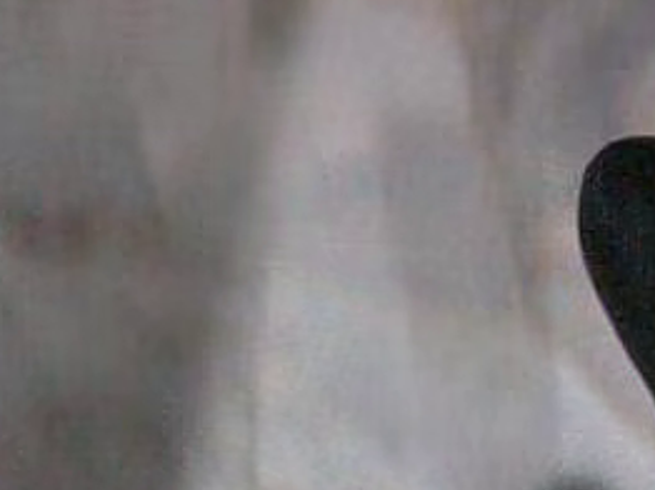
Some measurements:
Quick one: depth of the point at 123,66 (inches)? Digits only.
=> 28.6
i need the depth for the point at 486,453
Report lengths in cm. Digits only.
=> 67.6
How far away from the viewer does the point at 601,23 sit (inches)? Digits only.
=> 28.0
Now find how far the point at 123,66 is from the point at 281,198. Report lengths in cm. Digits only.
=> 15.3
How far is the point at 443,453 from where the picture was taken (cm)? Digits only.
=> 67.8
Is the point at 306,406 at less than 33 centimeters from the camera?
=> No.
